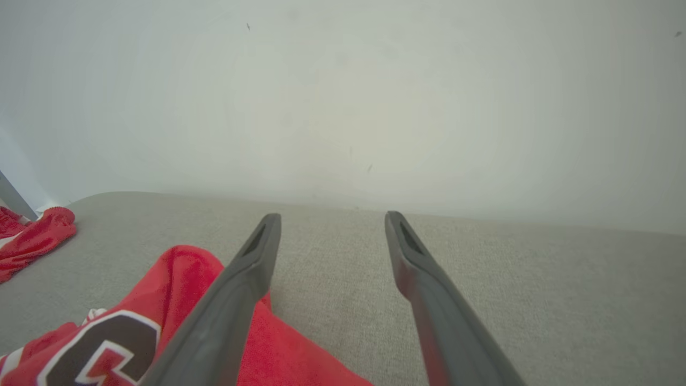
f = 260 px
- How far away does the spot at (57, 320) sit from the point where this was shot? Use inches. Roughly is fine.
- 9 in
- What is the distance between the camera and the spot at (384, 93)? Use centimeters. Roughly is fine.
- 40 cm
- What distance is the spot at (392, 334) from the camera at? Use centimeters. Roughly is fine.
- 20 cm
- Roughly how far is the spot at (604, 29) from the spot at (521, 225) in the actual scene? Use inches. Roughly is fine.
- 10 in
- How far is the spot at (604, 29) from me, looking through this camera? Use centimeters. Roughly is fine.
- 29 cm
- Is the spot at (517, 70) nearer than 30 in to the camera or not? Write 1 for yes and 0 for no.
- 1
